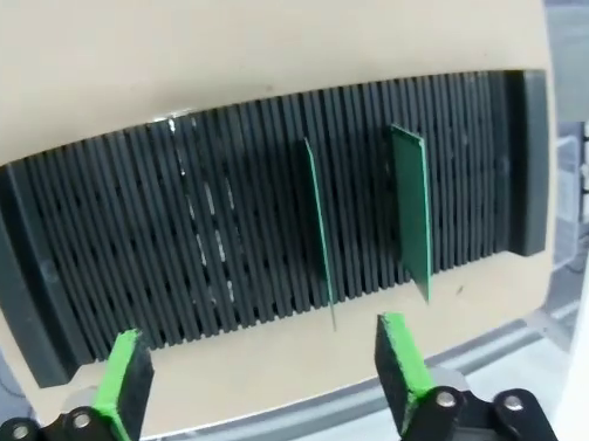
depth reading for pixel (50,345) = 276 mm
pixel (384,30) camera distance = 321 mm
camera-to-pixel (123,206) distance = 289 mm
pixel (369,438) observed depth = 1549 mm
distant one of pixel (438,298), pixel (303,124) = pixel (438,298)
